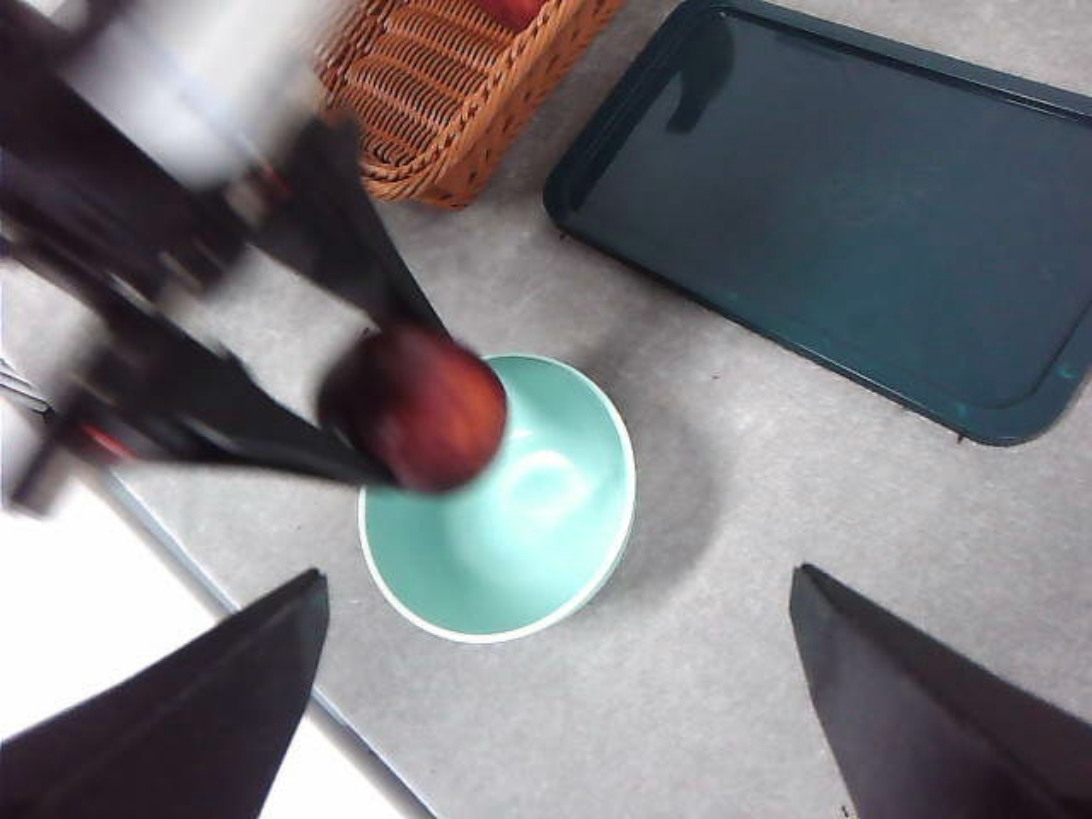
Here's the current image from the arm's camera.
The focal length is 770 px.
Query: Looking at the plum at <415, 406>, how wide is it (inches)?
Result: It's about 2.1 inches across.
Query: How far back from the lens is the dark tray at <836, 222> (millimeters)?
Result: It's about 362 millimeters away.
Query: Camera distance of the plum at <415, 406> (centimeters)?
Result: Estimated at 22.4 centimeters.
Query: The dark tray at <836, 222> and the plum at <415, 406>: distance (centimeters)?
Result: Looks like 23.7 centimeters.
